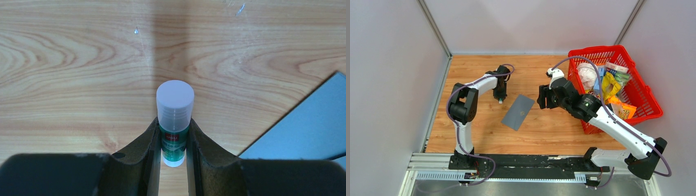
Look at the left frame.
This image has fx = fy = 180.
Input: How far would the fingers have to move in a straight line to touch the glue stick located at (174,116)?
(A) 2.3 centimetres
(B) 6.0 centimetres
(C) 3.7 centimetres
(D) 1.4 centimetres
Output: B
